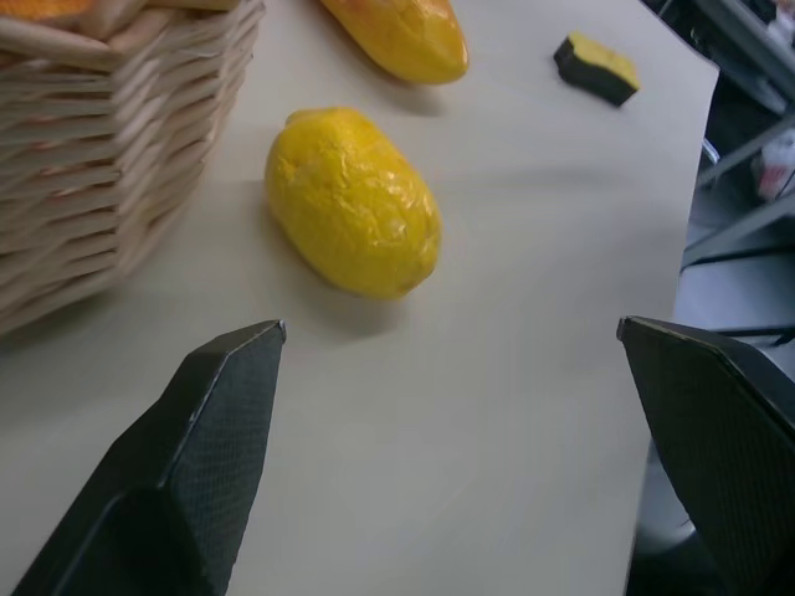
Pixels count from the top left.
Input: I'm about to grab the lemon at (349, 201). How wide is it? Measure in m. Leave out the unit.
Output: 0.051
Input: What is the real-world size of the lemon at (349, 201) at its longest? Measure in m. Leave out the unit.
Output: 0.074
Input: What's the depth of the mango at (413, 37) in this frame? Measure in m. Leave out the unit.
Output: 0.248
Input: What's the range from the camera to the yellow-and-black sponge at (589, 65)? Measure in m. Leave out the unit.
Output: 0.393
